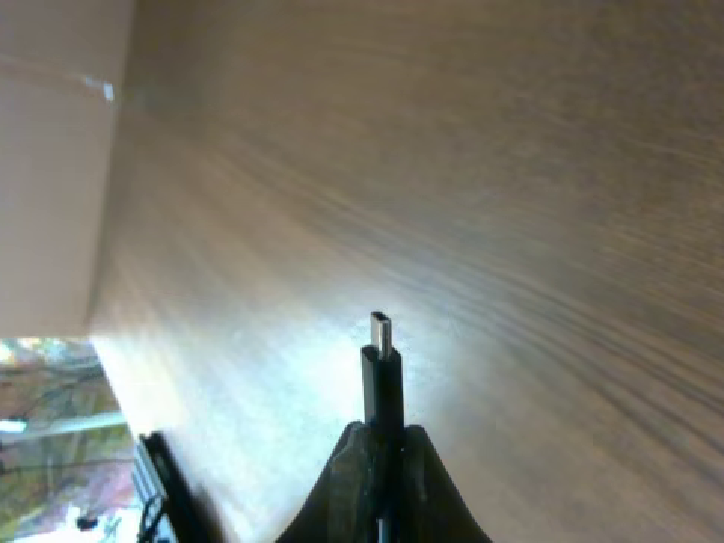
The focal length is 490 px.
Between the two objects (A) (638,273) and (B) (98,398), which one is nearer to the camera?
(A) (638,273)

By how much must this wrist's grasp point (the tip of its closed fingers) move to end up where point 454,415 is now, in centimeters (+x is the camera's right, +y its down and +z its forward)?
(4.2, 4.0, 15.6)

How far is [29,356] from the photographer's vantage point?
2.187 metres

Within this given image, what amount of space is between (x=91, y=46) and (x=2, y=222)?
0.272 m

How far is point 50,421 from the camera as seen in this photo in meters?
2.000

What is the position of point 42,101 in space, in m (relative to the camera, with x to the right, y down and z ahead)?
(-0.424, -0.227, 0.679)

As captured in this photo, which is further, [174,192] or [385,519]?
[174,192]

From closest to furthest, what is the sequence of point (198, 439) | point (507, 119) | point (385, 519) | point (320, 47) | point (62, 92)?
1. point (385, 519)
2. point (507, 119)
3. point (320, 47)
4. point (198, 439)
5. point (62, 92)

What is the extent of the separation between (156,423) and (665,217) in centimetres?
56.1

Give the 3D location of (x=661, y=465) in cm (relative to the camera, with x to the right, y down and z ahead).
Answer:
(11.3, 7.3, 17.5)

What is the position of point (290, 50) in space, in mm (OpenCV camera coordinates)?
(-55, -174, 387)

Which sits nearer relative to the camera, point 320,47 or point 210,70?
point 320,47

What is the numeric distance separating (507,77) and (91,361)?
8.263 feet

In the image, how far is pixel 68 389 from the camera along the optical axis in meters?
2.158

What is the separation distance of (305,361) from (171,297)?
26.1 centimetres

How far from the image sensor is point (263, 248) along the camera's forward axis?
0.404m

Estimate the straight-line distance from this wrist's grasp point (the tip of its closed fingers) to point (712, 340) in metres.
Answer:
0.138

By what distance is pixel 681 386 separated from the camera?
0.171m

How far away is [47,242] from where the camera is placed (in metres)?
0.746

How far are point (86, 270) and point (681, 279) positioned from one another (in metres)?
0.825

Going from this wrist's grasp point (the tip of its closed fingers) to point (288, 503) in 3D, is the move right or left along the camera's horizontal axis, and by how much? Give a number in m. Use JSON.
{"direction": "left", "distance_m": 0.059}

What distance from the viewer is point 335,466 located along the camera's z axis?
0.075 metres

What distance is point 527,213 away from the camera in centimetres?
22.3

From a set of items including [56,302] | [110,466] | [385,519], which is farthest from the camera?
[110,466]

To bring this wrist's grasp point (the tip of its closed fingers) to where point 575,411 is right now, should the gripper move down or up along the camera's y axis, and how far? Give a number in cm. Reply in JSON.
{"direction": "down", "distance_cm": 2.5}

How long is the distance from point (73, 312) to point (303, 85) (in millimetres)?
634

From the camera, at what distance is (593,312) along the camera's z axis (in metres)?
0.198
